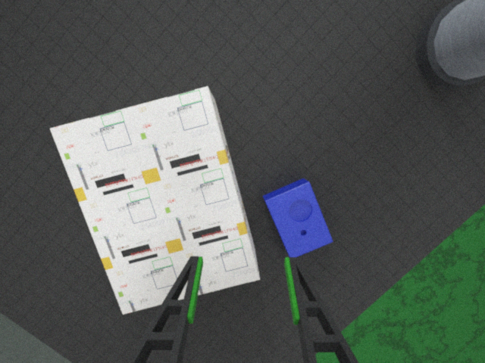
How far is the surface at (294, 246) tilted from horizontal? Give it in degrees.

0°

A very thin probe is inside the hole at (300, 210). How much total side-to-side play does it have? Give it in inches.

1.1 inches

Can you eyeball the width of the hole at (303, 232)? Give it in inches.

0.3 inches

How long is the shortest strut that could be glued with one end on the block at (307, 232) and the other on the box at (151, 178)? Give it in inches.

1.0 inches

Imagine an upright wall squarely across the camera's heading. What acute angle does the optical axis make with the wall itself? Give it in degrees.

10°

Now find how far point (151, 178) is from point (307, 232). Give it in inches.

7.2 inches

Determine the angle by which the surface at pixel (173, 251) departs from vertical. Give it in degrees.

90°

